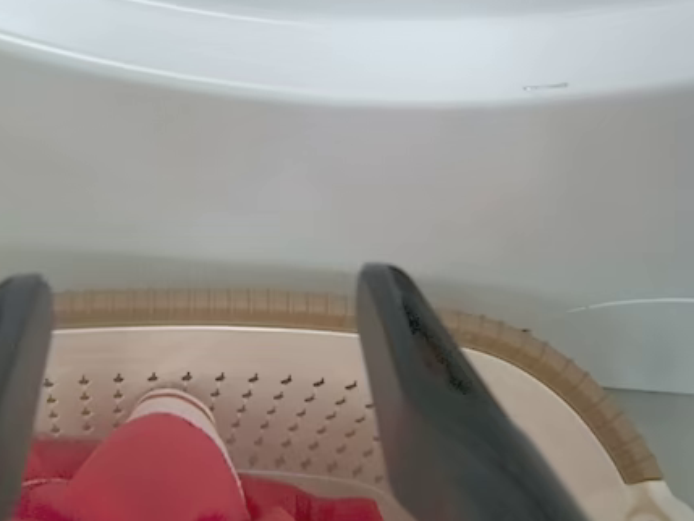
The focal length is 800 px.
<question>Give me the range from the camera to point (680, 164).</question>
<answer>~0.218 m</answer>
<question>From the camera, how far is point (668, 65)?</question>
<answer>~0.181 m</answer>
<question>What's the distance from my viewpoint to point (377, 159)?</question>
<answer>~0.205 m</answer>
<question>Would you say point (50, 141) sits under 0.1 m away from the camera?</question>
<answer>No</answer>
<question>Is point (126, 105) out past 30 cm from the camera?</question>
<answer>No</answer>
